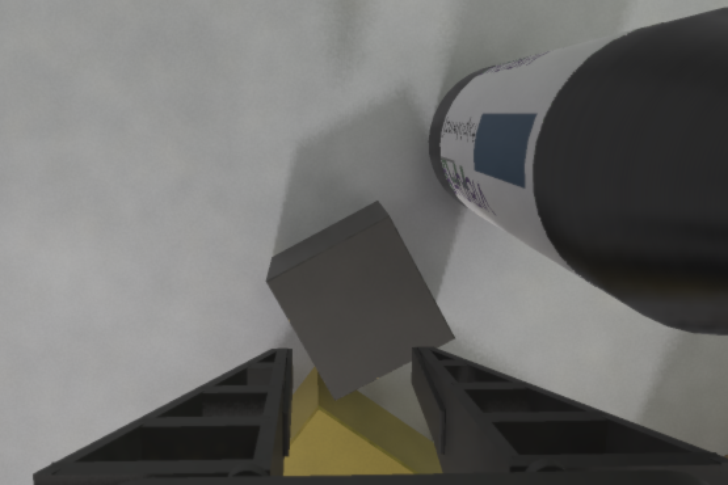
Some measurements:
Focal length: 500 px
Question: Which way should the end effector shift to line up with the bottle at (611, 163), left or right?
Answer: Right

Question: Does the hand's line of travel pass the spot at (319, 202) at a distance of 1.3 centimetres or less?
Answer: No

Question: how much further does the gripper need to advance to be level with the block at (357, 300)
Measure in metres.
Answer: 0.025 metres

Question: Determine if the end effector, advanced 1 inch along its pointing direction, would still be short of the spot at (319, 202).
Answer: Yes

